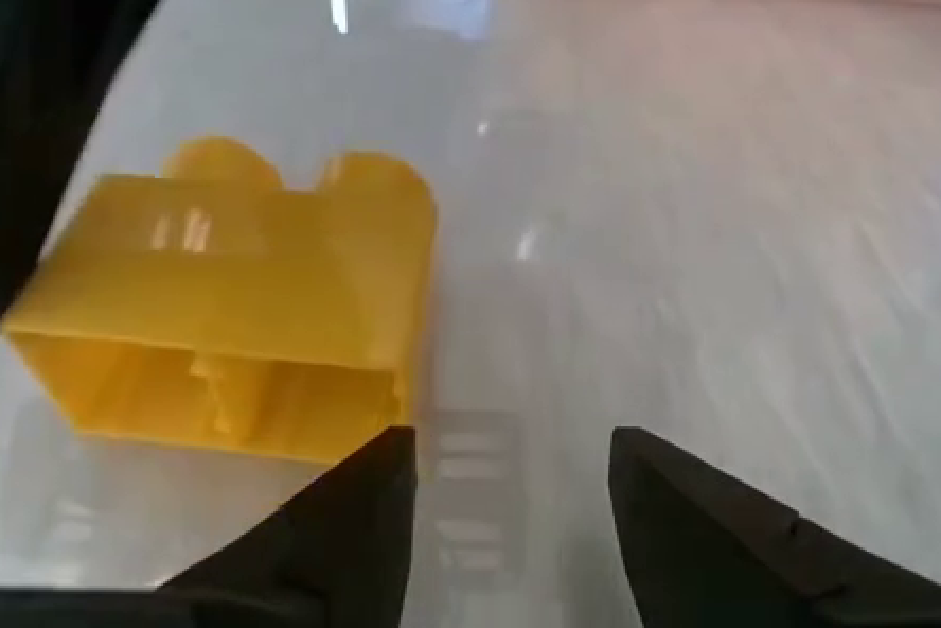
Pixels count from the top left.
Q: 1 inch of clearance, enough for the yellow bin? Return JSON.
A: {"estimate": false}
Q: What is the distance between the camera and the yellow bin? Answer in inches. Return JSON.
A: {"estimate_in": 4.0}
